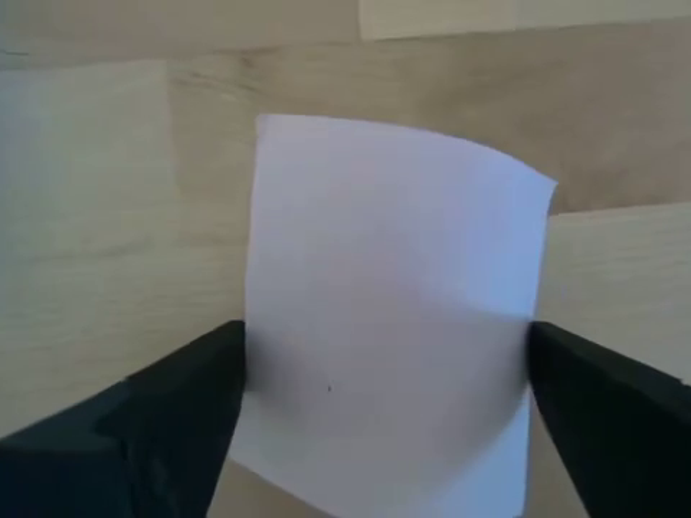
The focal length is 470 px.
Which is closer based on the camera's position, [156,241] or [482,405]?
[482,405]

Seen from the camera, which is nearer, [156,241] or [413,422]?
[413,422]

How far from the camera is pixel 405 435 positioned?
3.50 inches

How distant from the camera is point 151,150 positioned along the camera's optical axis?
0.374ft

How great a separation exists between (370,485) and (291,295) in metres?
0.041

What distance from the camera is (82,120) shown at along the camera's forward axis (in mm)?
114

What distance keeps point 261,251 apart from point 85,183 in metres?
0.051

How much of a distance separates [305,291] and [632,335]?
83 millimetres

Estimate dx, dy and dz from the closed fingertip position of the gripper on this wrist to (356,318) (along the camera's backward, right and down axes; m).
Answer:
(0.022, -0.009, -0.007)

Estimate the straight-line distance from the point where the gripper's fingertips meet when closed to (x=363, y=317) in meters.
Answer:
0.025

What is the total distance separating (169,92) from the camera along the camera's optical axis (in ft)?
0.376

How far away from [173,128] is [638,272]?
12.1 centimetres

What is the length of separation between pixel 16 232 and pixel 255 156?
0.061 metres

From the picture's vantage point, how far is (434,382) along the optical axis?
0.088m

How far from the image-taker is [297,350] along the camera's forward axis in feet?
0.300

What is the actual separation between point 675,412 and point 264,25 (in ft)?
0.380

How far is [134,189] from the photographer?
0.373 ft

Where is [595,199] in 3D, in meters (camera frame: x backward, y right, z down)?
(-0.115, 0.062, -0.015)

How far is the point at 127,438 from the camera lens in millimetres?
55

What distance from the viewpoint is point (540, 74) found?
11.6 centimetres

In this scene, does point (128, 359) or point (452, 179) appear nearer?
point (452, 179)

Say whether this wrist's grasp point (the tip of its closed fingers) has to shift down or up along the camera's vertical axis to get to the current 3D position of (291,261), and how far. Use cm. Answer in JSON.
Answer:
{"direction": "up", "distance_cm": 1.8}

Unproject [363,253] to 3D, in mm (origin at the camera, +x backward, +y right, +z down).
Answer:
(-85, 3, -1)

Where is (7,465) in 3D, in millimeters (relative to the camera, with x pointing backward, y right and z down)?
(-37, -27, 17)

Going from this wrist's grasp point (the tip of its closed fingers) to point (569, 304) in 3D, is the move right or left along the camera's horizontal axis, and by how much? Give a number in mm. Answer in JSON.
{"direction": "right", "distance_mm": 44}
